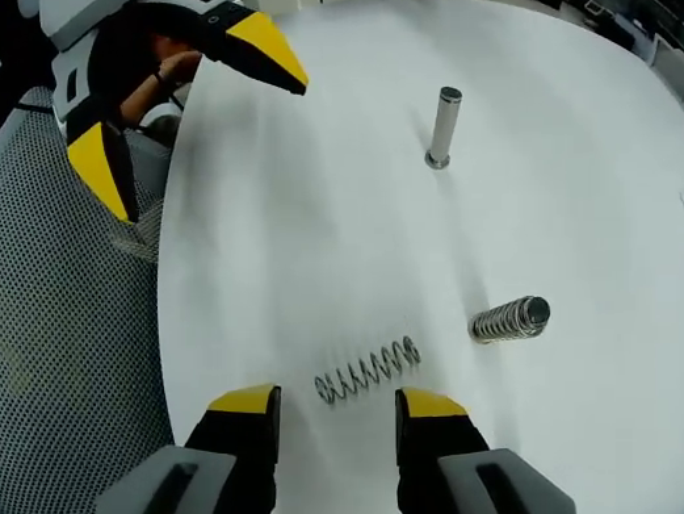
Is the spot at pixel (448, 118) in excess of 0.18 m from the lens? No
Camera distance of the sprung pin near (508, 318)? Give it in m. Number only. 0.094
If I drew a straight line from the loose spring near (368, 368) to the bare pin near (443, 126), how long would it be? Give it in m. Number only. 0.138
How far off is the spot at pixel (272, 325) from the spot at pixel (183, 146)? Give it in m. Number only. 0.192
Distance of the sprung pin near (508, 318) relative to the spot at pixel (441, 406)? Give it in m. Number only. 0.044
